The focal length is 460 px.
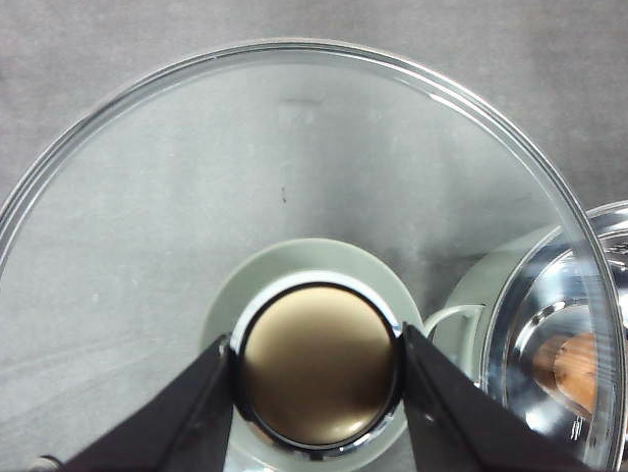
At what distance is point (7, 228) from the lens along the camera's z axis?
168 millimetres

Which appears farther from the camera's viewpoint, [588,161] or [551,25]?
[551,25]

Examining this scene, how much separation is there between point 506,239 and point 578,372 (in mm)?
147

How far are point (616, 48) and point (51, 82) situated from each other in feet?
1.896

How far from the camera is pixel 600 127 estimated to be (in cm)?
44.6

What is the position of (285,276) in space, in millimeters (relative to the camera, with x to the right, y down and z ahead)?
(-7, 11, 120)

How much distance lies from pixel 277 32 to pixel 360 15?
90 millimetres

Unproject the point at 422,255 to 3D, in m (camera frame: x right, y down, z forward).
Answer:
(0.100, 0.018, 0.424)

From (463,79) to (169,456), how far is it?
1.542ft

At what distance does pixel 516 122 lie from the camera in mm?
450

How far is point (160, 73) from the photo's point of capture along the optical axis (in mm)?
170

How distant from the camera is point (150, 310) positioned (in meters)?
0.419

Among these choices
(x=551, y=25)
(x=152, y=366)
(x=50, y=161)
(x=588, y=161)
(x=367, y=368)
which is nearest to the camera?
(x=367, y=368)

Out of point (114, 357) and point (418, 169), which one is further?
point (418, 169)

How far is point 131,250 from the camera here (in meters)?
0.433

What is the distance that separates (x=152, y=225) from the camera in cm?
43.8

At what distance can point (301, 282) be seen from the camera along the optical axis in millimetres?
112

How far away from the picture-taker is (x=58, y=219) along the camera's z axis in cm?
44.2

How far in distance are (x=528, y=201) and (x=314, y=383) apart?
390 millimetres

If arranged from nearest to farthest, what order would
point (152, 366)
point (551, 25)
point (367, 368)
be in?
point (367, 368) → point (152, 366) → point (551, 25)

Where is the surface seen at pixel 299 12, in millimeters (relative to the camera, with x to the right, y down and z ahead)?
(-15, -237, 491)

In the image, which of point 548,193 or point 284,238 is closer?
point 548,193

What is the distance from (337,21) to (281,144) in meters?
0.150
